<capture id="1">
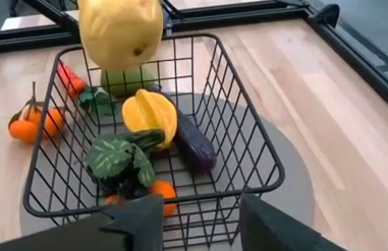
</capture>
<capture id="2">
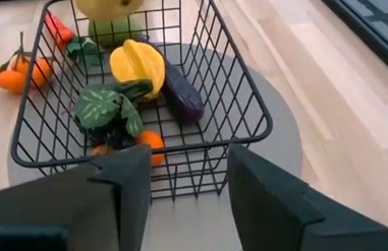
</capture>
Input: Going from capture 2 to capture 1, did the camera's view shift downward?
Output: no
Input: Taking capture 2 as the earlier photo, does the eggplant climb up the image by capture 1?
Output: no
